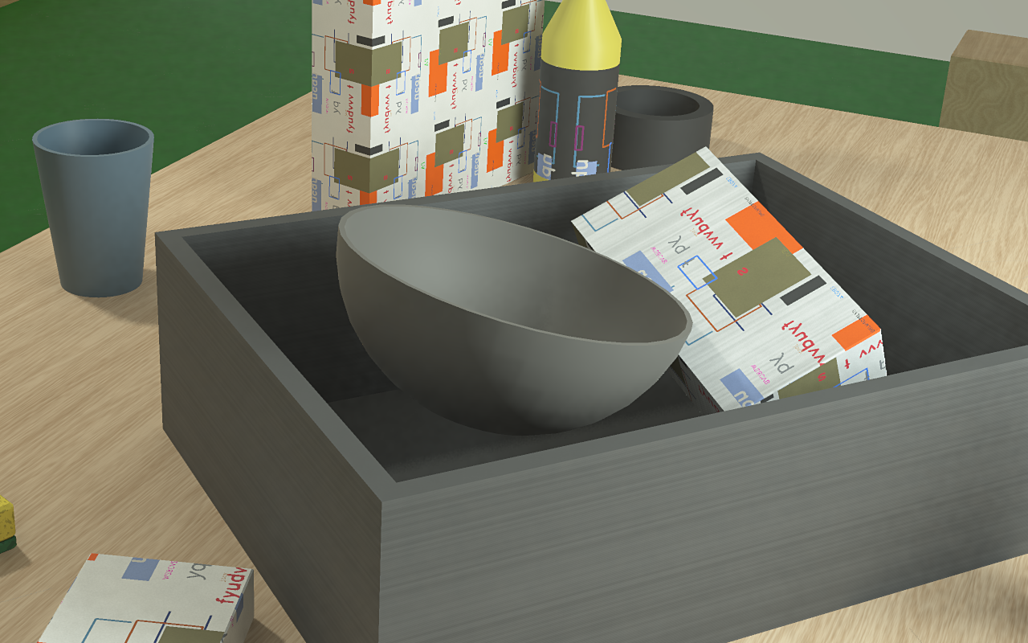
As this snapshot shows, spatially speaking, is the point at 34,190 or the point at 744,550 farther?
the point at 34,190

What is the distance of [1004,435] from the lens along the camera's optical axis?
31.43 inches

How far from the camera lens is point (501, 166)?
130.1 cm

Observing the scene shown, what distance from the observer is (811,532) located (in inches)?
29.86

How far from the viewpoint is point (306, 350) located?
929 mm

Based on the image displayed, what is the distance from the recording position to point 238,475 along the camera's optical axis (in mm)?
798

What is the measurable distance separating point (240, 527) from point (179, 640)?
4.73 inches

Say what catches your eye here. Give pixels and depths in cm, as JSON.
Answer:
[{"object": "box", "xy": [736, 288], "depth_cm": 85.1}, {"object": "bowl", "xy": [513, 287], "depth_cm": 88.6}]

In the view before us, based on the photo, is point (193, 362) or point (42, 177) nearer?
point (193, 362)

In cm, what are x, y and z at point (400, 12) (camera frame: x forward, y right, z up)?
(113.5, -8.0, 21.7)

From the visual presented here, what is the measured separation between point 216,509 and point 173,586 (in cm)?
11.4

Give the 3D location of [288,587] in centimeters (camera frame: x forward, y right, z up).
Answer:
(75.4, -10.5, -12.4)

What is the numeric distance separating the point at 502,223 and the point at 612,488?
239mm

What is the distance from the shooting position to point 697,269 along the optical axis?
2.842 feet

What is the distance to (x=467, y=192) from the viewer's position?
949 millimetres

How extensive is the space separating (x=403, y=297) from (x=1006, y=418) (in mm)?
305

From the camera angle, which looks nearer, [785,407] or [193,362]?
[785,407]

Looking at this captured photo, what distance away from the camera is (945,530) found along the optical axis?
2.645 feet
